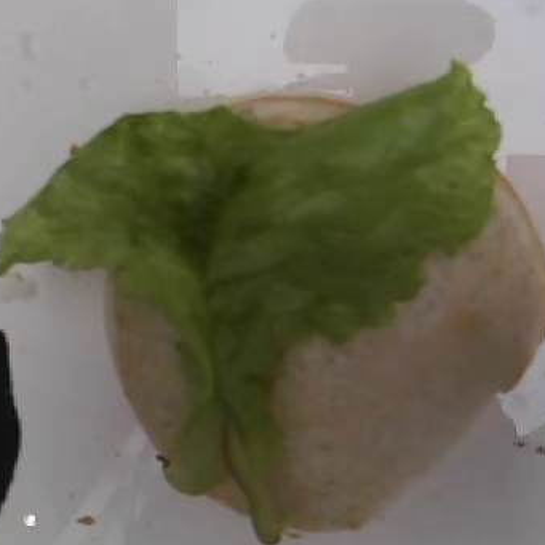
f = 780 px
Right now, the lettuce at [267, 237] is 1 in from the gripper tips.
